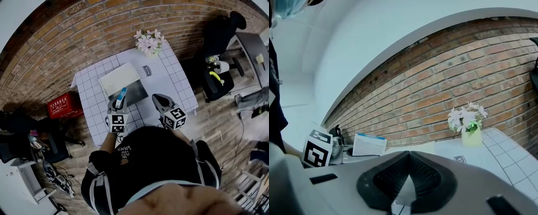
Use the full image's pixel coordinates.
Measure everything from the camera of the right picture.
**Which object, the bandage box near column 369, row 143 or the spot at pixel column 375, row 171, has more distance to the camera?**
bandage box near column 369, row 143

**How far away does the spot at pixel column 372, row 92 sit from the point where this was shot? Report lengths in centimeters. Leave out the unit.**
74.7

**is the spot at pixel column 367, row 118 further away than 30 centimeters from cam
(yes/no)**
yes

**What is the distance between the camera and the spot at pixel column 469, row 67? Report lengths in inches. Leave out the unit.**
14.9

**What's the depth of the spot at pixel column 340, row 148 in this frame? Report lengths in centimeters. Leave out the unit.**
17.5

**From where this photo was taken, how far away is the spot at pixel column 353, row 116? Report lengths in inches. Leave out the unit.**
37.6

